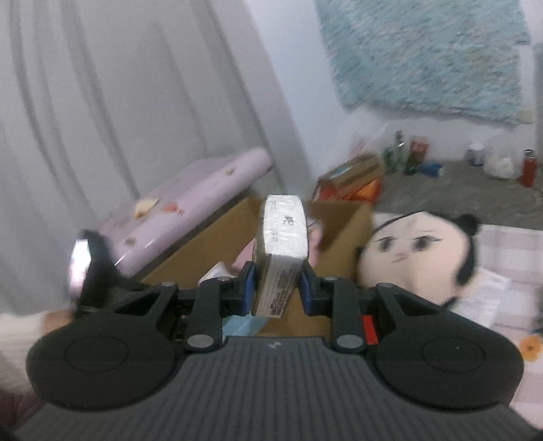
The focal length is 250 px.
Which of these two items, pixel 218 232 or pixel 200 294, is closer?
pixel 200 294

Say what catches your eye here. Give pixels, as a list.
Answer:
- wrapped tissue pack (283, 234)

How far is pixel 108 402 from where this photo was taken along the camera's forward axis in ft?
0.11

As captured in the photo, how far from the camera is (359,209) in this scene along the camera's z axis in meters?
0.39

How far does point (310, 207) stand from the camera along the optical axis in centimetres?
47.8

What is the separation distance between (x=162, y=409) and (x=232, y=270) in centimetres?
50.5

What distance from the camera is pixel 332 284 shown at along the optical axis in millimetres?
93

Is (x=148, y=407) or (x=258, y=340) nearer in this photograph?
(x=148, y=407)

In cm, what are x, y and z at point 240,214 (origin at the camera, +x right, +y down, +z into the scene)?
(-7.7, 0.5, 57.6)

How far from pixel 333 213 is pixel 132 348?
417mm

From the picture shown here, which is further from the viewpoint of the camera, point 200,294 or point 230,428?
point 200,294

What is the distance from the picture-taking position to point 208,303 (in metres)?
0.08

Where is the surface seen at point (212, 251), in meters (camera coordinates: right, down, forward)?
(-0.130, 0.081, 0.526)

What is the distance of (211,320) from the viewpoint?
2.66 inches

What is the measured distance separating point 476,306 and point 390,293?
0.919 ft

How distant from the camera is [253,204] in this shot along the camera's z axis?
59.1 cm

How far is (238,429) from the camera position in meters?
0.03

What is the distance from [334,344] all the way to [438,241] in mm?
237
